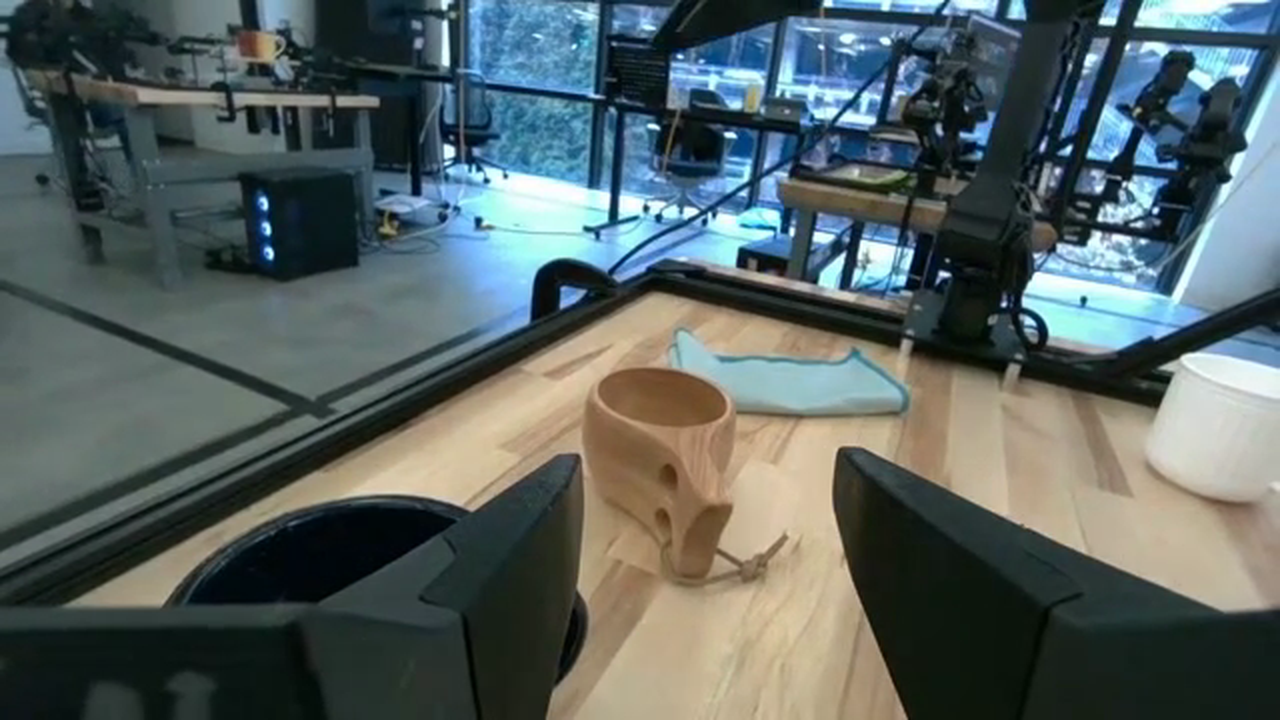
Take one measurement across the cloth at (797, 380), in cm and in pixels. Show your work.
True span ~ 20.9 cm
Endpoints: (673, 366), (909, 394)
Span in the image = sqrt((909 - 673)**2 + (394 - 366)**2) = 238 px
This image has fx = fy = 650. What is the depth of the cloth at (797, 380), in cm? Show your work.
Distance from the camera = focal length * true span / span in the image = 650 * 20.9 / 238 = 57.1 cm
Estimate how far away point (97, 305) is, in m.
2.519
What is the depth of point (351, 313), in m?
2.737
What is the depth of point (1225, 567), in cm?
40.9
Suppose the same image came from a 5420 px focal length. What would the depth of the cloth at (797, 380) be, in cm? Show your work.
Distance from the camera = focal length * true span / span in the image = 5420 * 20.9 / 238 = 476.0 cm
